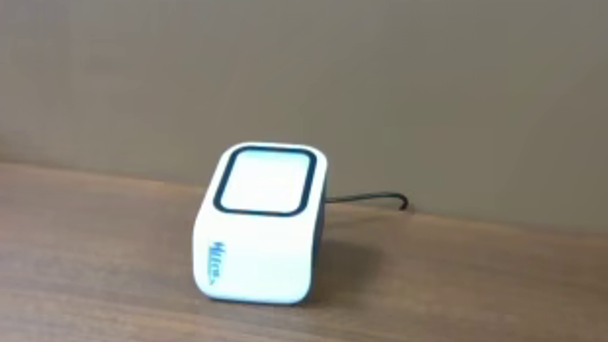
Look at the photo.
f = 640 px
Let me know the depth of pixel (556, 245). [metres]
Maybe 0.564m.
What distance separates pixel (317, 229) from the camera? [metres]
0.494m, roughly.
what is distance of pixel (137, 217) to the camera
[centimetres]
The camera is 63.2cm from pixel (137, 217).
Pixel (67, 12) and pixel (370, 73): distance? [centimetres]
About 32.1cm, straight-line.
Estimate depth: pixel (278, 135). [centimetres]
Roughly 66.2cm from the viewpoint.
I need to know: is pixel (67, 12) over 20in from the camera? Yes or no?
yes
